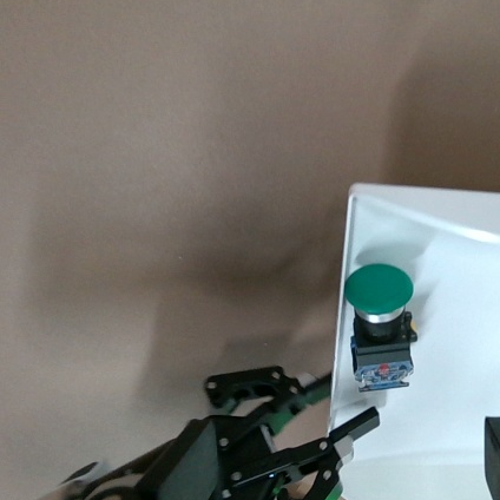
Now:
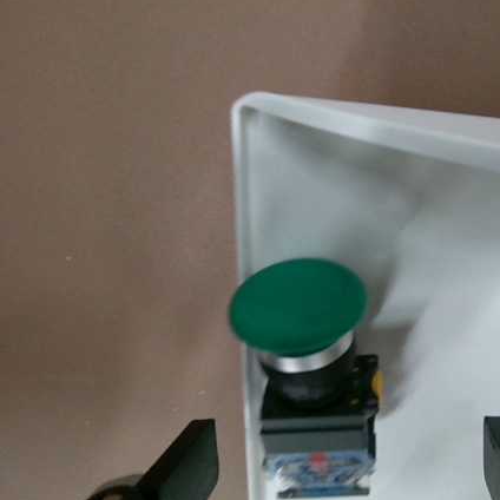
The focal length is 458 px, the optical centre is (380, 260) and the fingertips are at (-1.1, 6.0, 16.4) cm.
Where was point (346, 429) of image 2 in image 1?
[399, 350]
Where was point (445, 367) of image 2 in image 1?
[444, 315]
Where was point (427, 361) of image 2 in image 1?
[437, 313]
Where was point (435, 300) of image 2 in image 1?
[442, 281]
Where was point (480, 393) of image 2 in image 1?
[465, 330]
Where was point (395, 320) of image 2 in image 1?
[421, 291]
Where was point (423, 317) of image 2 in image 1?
[435, 290]
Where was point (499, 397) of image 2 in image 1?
[475, 332]
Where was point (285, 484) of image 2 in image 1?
[365, 382]
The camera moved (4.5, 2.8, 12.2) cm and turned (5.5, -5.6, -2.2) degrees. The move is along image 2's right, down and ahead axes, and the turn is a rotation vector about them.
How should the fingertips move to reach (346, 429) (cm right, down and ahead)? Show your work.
Match in image 1: (399, 350)
Lens distortion: small
Without the rotation = (399, 350) rotated by (-5.5, 5.6, 2.2) degrees = (441, 399)
Disparity in x = 441 - 346 = 95 px
Pixels from centre = 441 - 380 = 61 px
Depth = (focal length * move right - pixels from centre * move ahead) / disparity = (458 * 4.5 - 61 * 12.2) / 95 = (2061 - 744.2) / 95 = 1316.8 / 95 = 13.9 cm
Right of the camera = (x - centre x) * depth / focal length = (346 - 380) * 13.9 / 458 = -1.0 cm
Down from the camera = (y - centre y) * depth / focal length = (429 - 260) * 13.9 / 458 = 5.1 cm
Offset = (right, down, depth) - fingertips = (-1.0, 5.1, 13.9) - (-1.1, 6.0, 16.4) = (0.1, -0.9, -2.5) cm
Between the fingers? maybe
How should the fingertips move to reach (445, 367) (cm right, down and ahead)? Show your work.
Match in image 1: (444, 315)
Lens distortion: small
Without the rotation = (444, 315) rotated by (-5.5, 5.6, 2.2) degrees = (489, 365)
Disparity in x = 489 - 445 = 44 px
Pixels from centre = 489 - 380 = 109 px
Depth = (focal length * move right - pixels from centre * move ahead) / disparity = (458 * 4.5 - 109 * 12.2) / 44 = (2061 - 1329.8) / 44 = 731.2 / 44 = 16.6 cm
Right of the camera = (x - centre x) * depth / focal length = (445 - 380) * 16.6 / 458 = 2.4 cm
Down from the camera = (y - centre y) * depth / focal length = (367 - 260) * 16.6 / 458 = 3.9 cm
Offset = (right, down, depth) - fingertips = (2.4, 3.9, 16.6) - (-1.1, 6.0, 16.4) = (3.5, -2.1, 0.2) cm
Between the fingers? no
